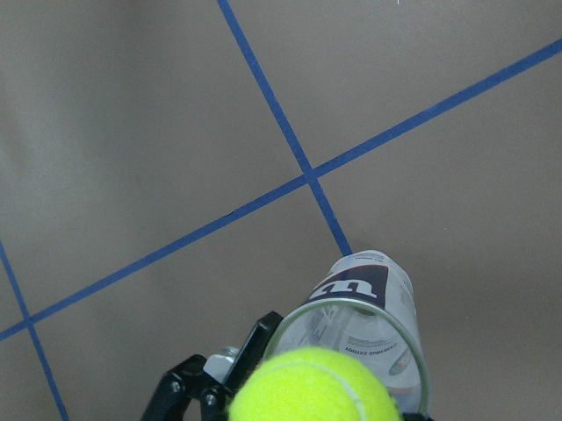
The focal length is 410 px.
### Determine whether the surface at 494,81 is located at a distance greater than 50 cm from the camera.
Nope.

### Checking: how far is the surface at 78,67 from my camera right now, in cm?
Roughly 47.2 cm.

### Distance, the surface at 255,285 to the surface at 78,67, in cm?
Roughly 32.7 cm.

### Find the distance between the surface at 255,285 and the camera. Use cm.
Roughly 41.6 cm.

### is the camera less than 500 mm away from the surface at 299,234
Yep.

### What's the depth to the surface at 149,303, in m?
Roughly 0.452 m.

